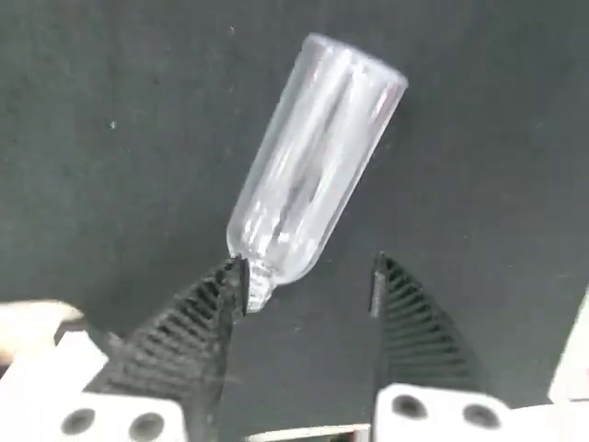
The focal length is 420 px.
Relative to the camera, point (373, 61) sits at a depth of 17.1 cm.
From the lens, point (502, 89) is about 19.4 cm away.
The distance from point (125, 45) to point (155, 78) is 1.6 cm.
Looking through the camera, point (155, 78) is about 17.3 cm away.
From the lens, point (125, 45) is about 16.7 cm away.
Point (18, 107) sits 16.9 cm from the camera.
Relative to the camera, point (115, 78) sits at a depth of 17.1 cm.
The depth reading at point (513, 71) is 19.2 cm.
